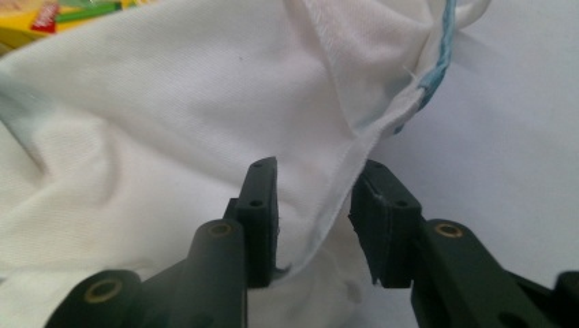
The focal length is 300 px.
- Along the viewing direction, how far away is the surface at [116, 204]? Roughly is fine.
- 4in
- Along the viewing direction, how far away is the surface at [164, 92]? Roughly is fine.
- 4in
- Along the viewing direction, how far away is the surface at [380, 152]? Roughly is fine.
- 6in
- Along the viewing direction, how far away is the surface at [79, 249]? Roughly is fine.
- 4in
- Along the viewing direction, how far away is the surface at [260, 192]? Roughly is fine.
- 3in
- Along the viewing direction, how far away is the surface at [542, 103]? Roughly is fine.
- 6in
